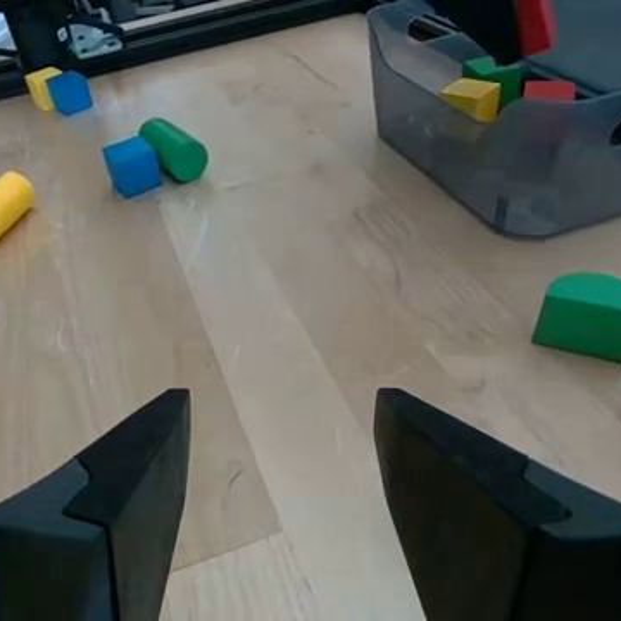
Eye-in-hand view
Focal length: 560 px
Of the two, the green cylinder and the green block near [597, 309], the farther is the green cylinder.
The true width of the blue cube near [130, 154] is 34 mm.
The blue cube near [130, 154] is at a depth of 393 mm.
